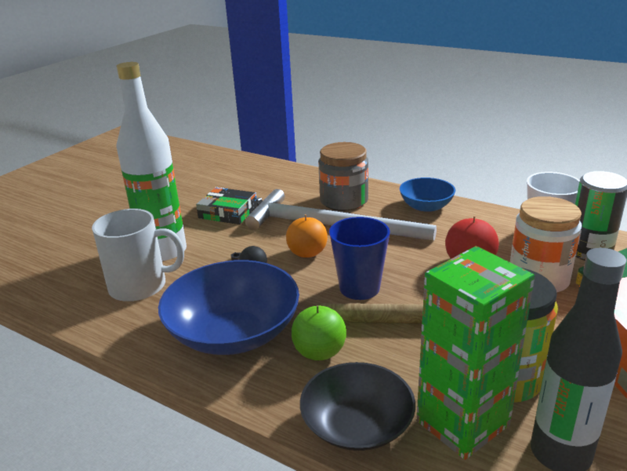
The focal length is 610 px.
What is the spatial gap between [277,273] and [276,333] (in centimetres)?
12.0

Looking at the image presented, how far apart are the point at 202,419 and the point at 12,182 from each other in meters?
0.81

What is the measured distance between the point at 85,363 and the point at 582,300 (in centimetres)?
60.9

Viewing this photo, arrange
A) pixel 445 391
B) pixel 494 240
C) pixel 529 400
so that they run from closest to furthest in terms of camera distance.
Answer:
pixel 445 391 → pixel 529 400 → pixel 494 240

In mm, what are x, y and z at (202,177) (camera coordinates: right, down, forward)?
(-226, -117, 1242)

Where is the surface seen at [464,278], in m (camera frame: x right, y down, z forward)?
(0.137, 0.039, 0.553)

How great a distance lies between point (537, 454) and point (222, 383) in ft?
1.16

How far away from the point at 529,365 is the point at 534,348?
22 millimetres

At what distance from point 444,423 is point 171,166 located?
550 millimetres

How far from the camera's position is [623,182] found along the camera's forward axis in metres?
0.87

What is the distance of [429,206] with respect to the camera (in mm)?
1045

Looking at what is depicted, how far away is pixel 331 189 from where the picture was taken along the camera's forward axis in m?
1.07

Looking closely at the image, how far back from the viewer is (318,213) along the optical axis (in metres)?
1.04

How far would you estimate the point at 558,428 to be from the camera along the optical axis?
1.881 ft

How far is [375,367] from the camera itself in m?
0.69

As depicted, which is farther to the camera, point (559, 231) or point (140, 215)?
point (140, 215)

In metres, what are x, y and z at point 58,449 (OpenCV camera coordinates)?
(-0.680, 0.569, 1.626)

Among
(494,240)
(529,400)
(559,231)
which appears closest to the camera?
(529,400)

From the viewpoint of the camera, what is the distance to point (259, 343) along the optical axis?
0.73 meters

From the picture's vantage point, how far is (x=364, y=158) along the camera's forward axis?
1.06 meters

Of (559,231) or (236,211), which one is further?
(236,211)

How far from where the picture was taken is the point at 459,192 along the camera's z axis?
2.84 m

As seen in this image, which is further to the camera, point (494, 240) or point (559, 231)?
point (494, 240)
